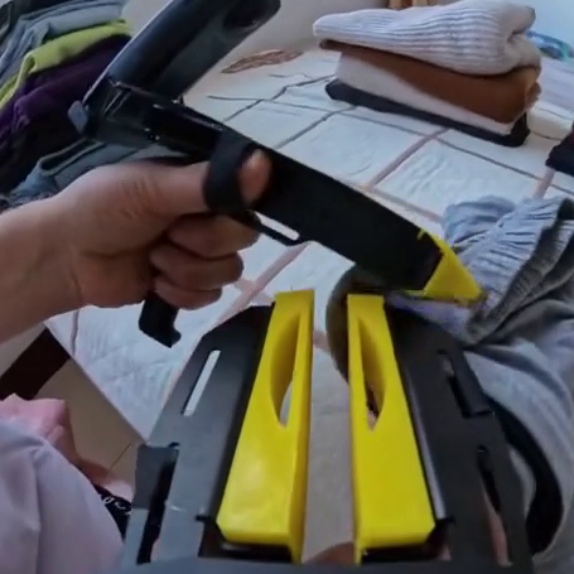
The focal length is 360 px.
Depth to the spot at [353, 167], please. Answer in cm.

Maybe 41.4 cm.

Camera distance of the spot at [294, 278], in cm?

29.2 cm or so.

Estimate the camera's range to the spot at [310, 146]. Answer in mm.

It's about 469 mm away.

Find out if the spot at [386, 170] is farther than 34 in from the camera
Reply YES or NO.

NO

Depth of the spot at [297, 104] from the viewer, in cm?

I'd estimate 60.1 cm.

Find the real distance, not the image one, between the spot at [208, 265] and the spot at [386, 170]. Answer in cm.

Around 30.9 cm, point to point.

